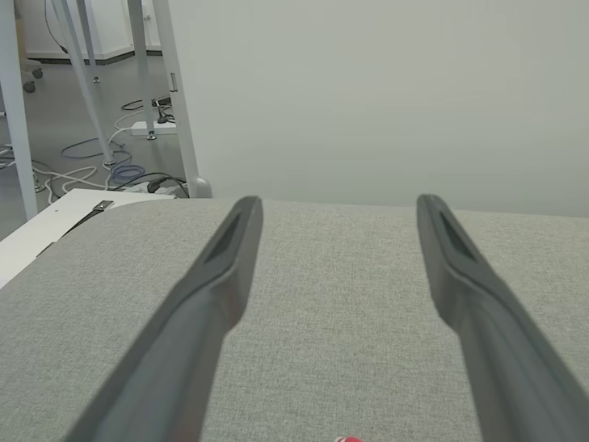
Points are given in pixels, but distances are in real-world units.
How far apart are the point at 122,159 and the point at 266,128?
3.333 feet

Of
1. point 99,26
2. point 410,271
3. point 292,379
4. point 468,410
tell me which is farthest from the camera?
point 99,26

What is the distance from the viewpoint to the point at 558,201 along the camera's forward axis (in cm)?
64.9

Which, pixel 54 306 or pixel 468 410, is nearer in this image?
pixel 468 410

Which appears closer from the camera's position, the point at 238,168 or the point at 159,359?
the point at 159,359

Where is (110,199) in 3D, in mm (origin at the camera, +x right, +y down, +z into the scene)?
(-418, -50, 924)

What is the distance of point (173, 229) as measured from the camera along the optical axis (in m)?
0.465

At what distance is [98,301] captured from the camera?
1.220ft

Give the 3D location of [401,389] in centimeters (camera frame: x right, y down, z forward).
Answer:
(7.4, 11.4, 27.5)

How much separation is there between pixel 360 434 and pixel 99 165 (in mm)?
1500

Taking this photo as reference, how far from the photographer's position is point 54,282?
0.407 m

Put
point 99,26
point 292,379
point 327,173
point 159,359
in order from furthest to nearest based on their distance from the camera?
1. point 99,26
2. point 327,173
3. point 292,379
4. point 159,359

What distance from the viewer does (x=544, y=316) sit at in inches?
12.31

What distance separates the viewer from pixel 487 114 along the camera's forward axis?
594 mm

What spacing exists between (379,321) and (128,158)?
1.442 meters

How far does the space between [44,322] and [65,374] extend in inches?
2.77

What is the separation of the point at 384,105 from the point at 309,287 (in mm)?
390

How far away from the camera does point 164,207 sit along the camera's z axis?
52.8 centimetres

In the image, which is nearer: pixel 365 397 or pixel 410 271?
pixel 365 397

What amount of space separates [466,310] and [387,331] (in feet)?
0.832

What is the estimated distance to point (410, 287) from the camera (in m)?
0.352

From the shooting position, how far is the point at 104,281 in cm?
39.7

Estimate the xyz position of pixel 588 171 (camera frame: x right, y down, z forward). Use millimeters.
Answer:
(485, -80, 605)
